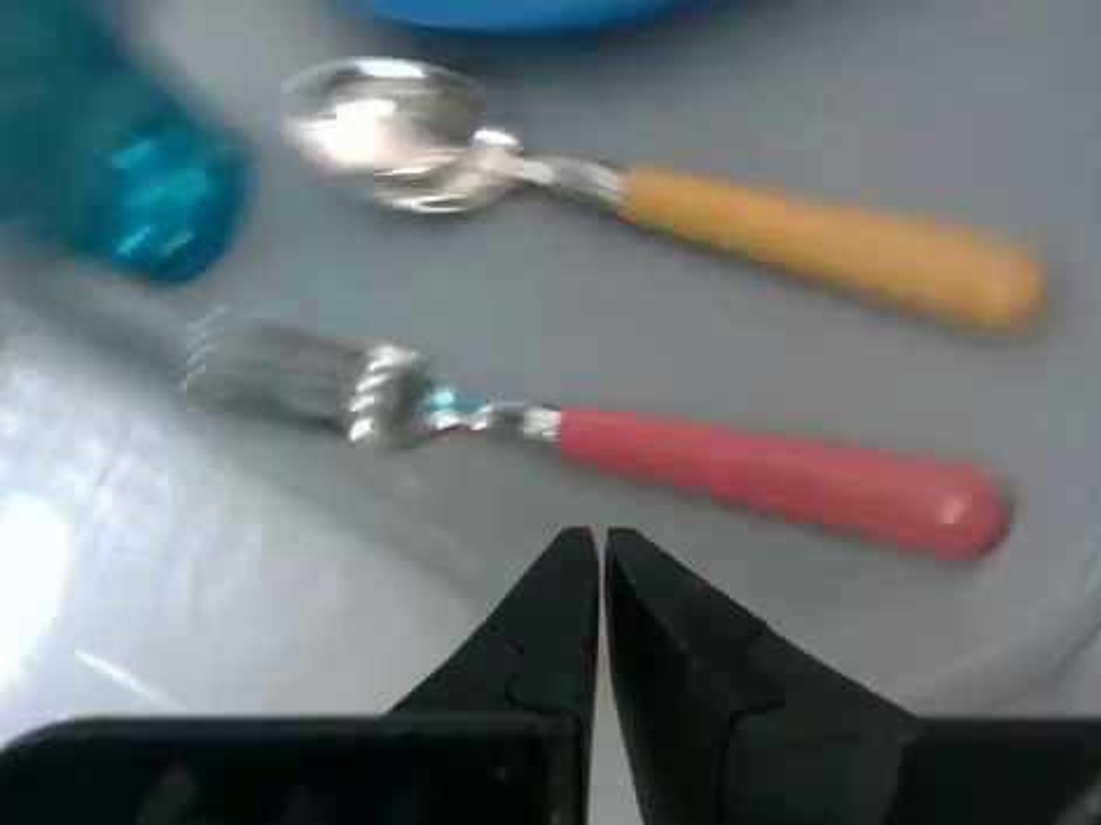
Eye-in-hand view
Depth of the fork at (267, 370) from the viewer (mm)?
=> 229 millimetres.
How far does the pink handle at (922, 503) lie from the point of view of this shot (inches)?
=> 6.5 inches.
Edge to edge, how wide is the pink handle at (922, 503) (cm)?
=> 1.8 centimetres.
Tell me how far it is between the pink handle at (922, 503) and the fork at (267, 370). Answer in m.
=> 0.181 metres.
